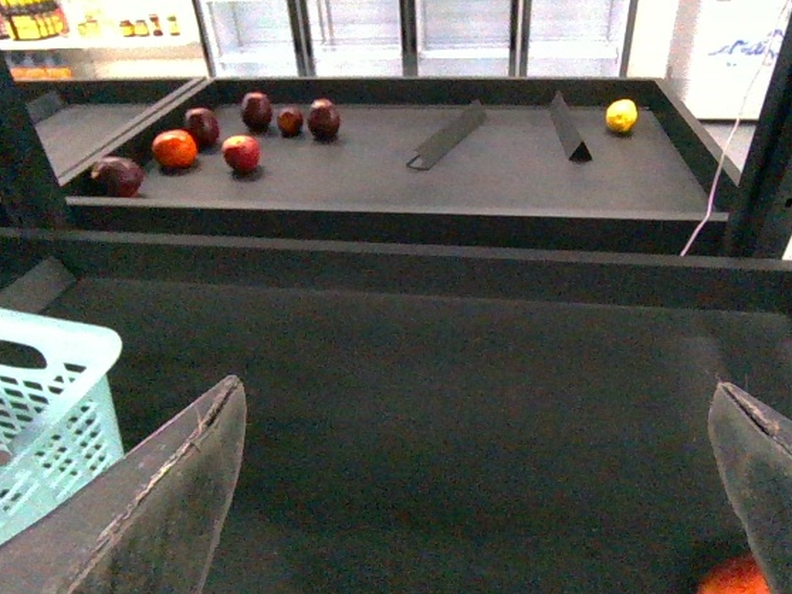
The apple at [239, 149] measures 6.9cm across.
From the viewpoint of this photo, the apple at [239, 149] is 112.8cm away.
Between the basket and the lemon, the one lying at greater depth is the lemon.
